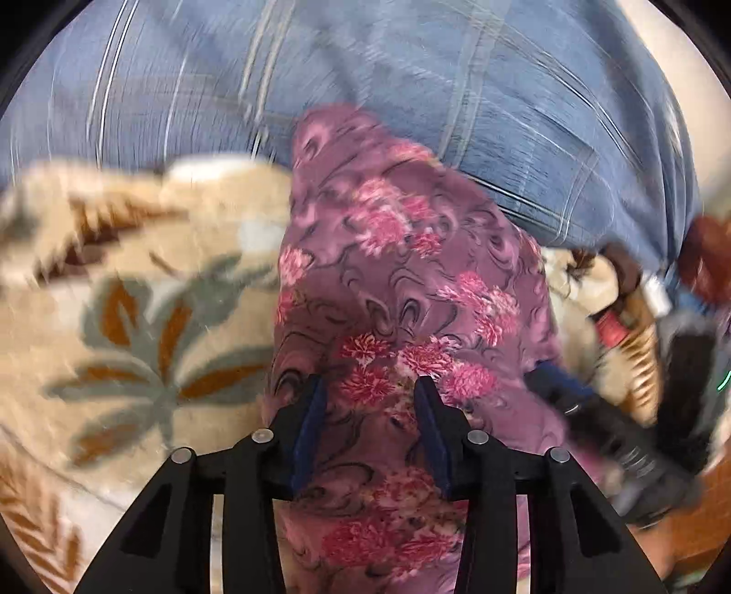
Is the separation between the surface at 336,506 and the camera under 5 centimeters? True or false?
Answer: false
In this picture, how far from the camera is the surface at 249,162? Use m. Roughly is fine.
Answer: ~0.20 meters
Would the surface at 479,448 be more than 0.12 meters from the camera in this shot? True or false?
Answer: false
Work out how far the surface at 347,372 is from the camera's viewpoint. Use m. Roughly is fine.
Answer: ~0.11 meters
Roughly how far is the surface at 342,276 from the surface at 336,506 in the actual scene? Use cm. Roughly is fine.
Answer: ~9 centimeters
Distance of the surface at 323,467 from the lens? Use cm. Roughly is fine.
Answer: ~9 centimeters
